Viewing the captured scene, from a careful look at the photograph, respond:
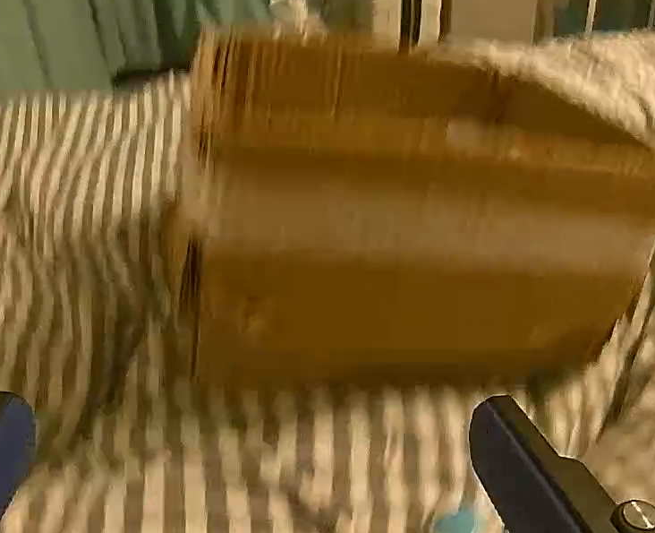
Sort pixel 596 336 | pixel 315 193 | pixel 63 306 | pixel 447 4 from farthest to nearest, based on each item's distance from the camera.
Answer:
1. pixel 447 4
2. pixel 63 306
3. pixel 596 336
4. pixel 315 193

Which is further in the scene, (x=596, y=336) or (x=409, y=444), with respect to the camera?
(x=596, y=336)

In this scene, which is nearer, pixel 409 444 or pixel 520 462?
pixel 520 462

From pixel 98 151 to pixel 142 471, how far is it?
39.3cm

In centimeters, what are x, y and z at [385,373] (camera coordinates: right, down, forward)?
(3.1, 5.7, 29.0)

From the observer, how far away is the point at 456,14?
6.291 ft

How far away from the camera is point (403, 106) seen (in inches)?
17.70

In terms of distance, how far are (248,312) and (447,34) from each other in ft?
6.634

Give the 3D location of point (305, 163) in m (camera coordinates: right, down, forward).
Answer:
(-0.008, -0.039, 0.209)

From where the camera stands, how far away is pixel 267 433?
0.924 feet

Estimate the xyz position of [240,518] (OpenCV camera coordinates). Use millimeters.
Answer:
(-36, 111, 223)

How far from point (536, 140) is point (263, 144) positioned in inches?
11.61

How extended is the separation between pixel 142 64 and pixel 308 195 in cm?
235.5

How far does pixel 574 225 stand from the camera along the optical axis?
0.853 feet

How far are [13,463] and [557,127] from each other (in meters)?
0.410

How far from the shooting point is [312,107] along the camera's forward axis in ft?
1.418

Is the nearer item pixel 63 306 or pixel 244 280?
pixel 244 280

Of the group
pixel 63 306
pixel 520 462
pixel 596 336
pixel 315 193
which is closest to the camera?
pixel 520 462

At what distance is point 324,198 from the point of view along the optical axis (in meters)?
0.218

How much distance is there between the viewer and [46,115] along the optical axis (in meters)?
0.613

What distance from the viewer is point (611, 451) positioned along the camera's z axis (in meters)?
0.274

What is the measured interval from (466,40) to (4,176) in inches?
75.41

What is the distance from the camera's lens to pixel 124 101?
62.0cm
